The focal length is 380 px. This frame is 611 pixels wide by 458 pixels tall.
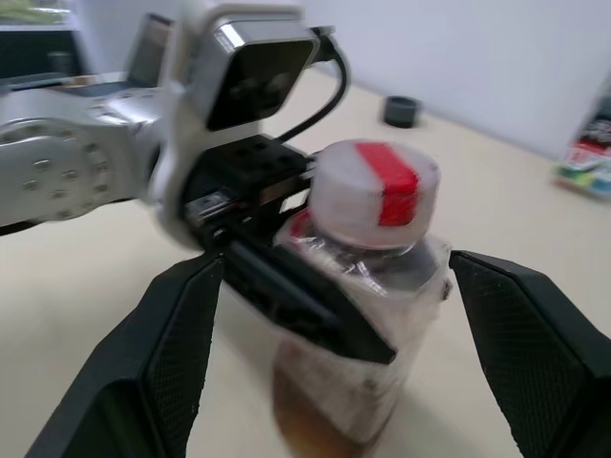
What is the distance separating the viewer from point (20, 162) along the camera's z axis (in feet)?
0.57

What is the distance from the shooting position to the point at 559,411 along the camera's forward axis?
63 millimetres

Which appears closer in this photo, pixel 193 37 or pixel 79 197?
pixel 193 37

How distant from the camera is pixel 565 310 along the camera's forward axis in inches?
2.71

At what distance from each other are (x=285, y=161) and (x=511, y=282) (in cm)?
11.7

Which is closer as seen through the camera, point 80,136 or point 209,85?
point 209,85

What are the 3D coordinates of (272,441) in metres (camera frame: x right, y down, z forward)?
(-0.016, 0.119, 0.213)

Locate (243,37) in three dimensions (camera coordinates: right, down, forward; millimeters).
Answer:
(-19, -65, 126)

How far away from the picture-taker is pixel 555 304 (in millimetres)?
70

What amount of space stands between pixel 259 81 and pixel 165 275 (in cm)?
9.3

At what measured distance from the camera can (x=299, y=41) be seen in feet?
0.46

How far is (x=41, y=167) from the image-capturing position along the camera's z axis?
0.18 meters

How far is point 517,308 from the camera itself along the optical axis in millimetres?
74

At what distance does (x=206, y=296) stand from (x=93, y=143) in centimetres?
14.5

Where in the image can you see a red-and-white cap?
[374, 189]

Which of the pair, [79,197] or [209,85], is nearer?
[209,85]

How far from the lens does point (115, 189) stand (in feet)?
0.69

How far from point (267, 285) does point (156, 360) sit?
0.226 feet
